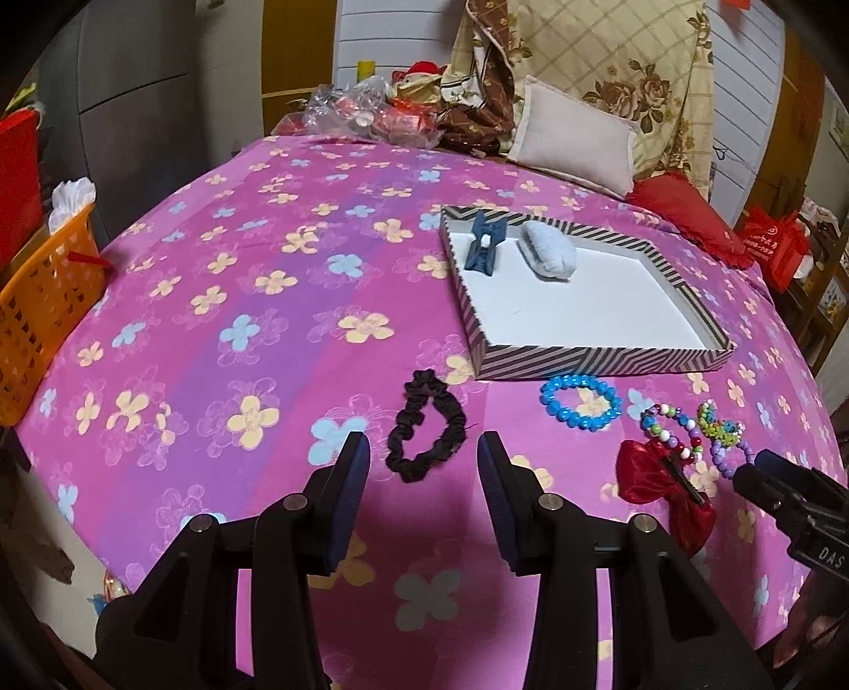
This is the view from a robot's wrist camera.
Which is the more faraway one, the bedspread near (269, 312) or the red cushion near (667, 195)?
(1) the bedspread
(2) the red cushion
(2) the red cushion
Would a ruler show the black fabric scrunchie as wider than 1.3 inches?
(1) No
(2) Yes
(2) Yes
